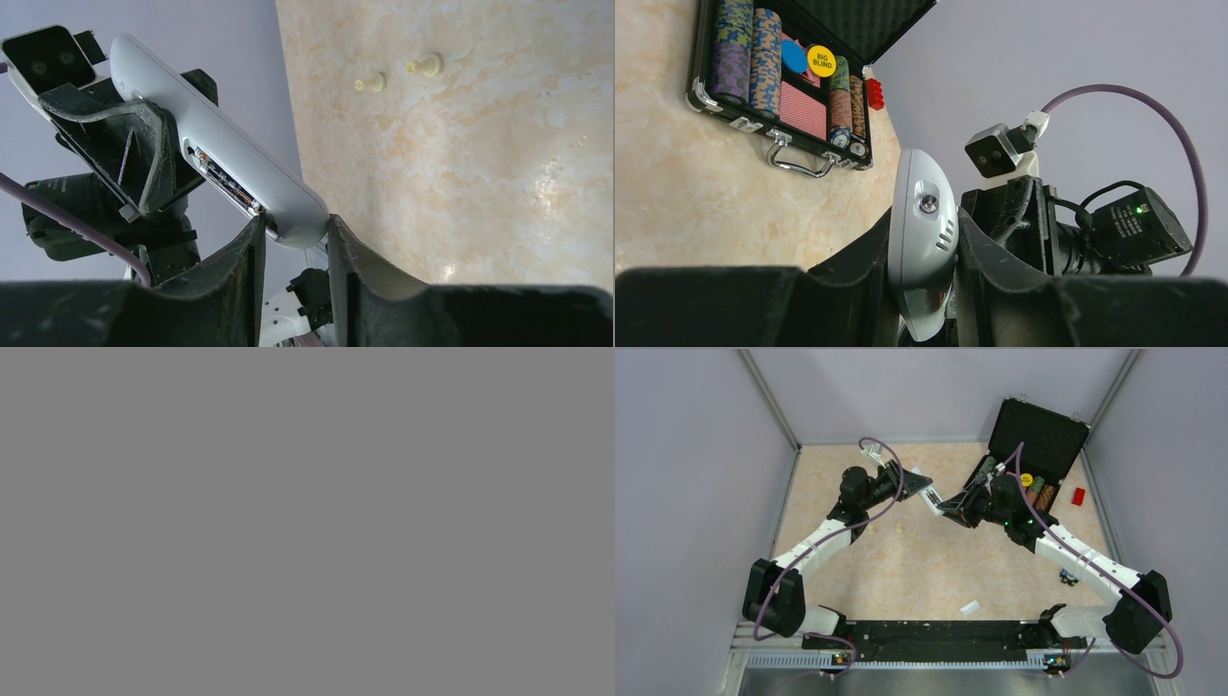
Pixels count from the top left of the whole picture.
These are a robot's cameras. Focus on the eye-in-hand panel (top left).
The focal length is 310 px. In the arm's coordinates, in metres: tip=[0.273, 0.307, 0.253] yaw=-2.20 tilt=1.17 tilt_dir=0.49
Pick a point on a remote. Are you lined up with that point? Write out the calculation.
Remote: at (210, 138)
Going straight down, the gripper lands at: (577, 145)
Gap right in the image ≈ -0.021 m
Gap up in the image ≈ 0.038 m
Image right, in the arm's axes = (cos(yaw), sin(yaw)) = (cos(-2.20), sin(-2.20)) = (-0.589, -0.808)
Image up, in the arm's axes = (-sin(yaw), cos(yaw)) = (0.808, -0.589)
Move = gap right · image right + gap up · image up = -0.021 · (-0.589, -0.808) + 0.038 · (0.808, -0.589) = (0.043, -0.005) m
New position = tip + move = (0.273, 0.307) + (0.043, -0.005) = (0.316, 0.302) m
Distance to move = √(0.043² + (-0.005)²) = 0.043 m
Lined up (within 0.02 m)? 0.043 ≥ 0.02, so no
